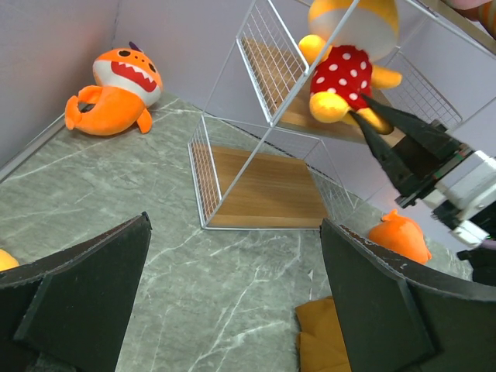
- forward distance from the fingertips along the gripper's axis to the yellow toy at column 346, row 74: 230 millimetres
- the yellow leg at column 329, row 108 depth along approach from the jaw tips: 190 millimetres
